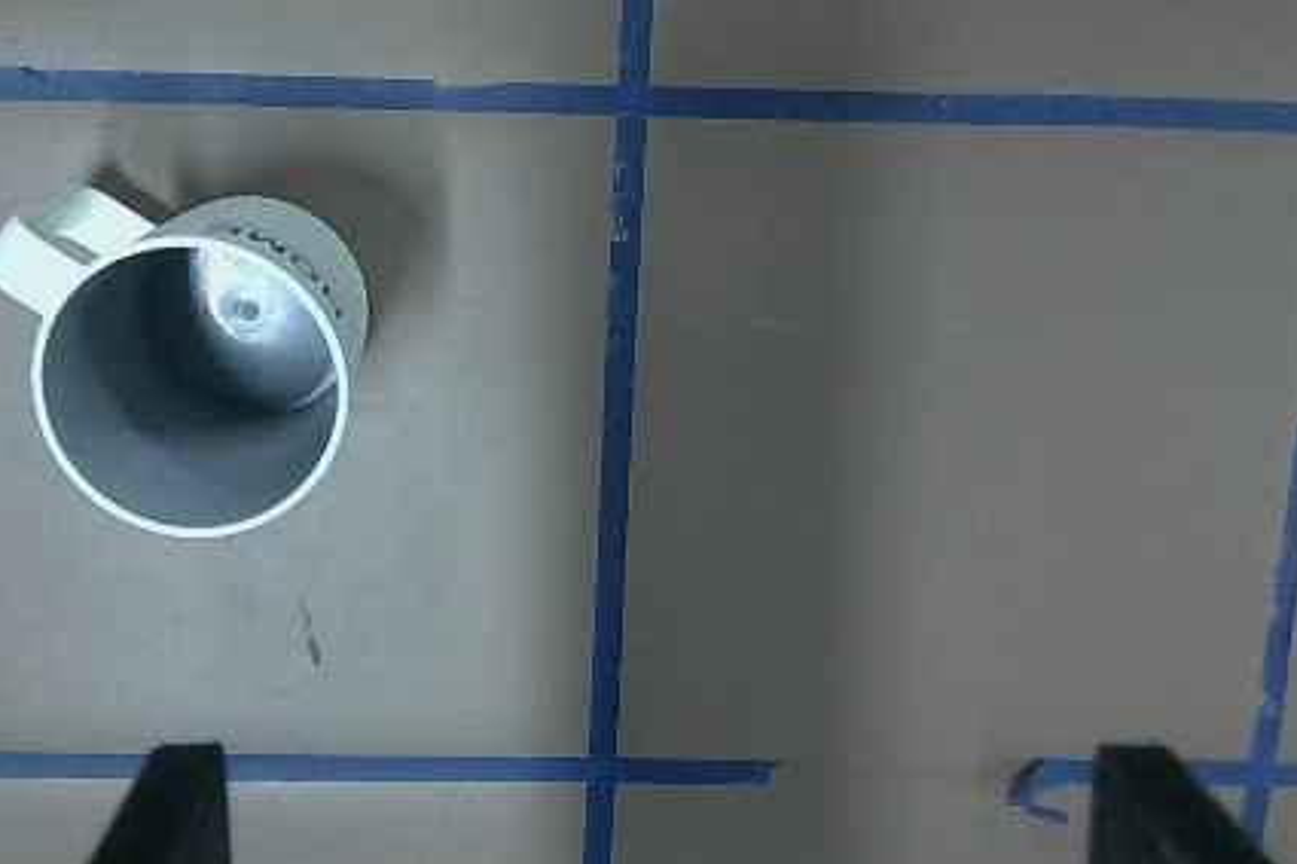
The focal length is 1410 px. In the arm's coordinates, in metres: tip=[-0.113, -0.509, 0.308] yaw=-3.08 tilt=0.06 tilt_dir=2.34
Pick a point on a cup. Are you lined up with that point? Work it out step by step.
Cup: pixel (196, 358)
Where the gripper would land: (548, 301)
Offset right in the image ≈ -0.116 m
Offset up in the image ≈ -0.016 m
Image right, in the arm's axes = (cos(yaw), sin(yaw)) = (cos(-3.08), sin(-3.08)) = (-0.998, -0.062)
Image up, in the arm's axes = (-sin(yaw), cos(yaw)) = (0.062, -0.998)
Move = offset right · image right + offset up · image up = -0.116 · (-0.998, -0.062) + (-0.016) · (0.062, -0.998) = (0.115, 0.023) m
Target = tip + move = (-0.113, -0.509) + (0.115, 0.023) = (0.002, -0.486) m
Length of the move = √(0.115² + 0.023²) = 0.117 m
Lined up (within 0.02 m)? 0.117 ≥ 0.02, so no
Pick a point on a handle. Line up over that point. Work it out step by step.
Handle: pixel (25, 264)
Where the gripper would land: (548, 301)
Offset right in the image ≈ -0.142 m
Offset up in the image ≈ 0.029 m
Image right, in the arm's axes = (cos(yaw), sin(yaw)) = (cos(-3.08), sin(-3.08)) = (-0.998, -0.062)
Image up, in the arm's axes = (-sin(yaw), cos(yaw)) = (0.062, -0.998)
Move = offset right · image right + offset up · image up = -0.142 · (-0.998, -0.062) + 0.029 · (0.062, -0.998) = (0.144, -0.020) m
Target = tip + move = (-0.113, -0.509) + (0.144, -0.020) = (0.031, -0.529) m
Length of the move = √(0.144² + (-0.020)²) = 0.145 m
Lined up before moving (within 0.02 m)? 0.145 ≥ 0.02, so no
